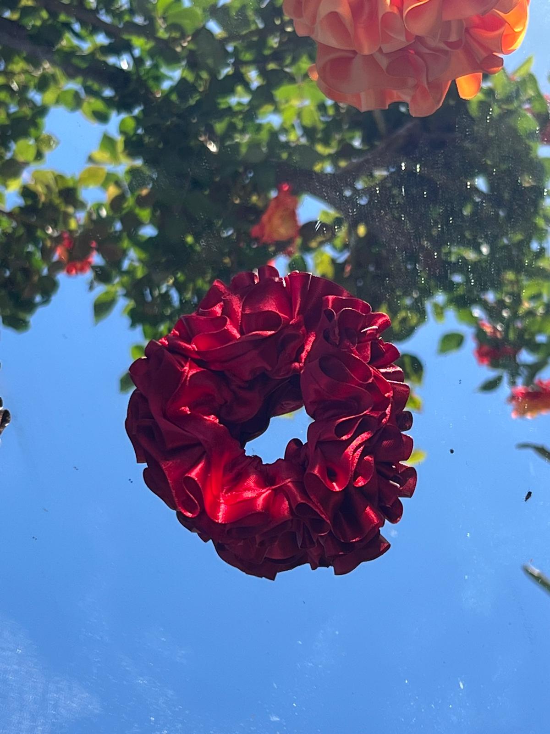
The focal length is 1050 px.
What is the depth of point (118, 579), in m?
0.456
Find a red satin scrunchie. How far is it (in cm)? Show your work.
Position in the image: (265, 382)
Edges: (218, 281), (337, 572)
Span in pixels = sqrt((337 - 218)^2 + (572 - 281)^2) = 314 px
Physical span: about 11.7 cm
Distance = focal length * physical span / span in pixels = 1050 * 11.7 / 314 = 39.1 cm
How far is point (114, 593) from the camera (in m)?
0.455
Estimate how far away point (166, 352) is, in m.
0.387
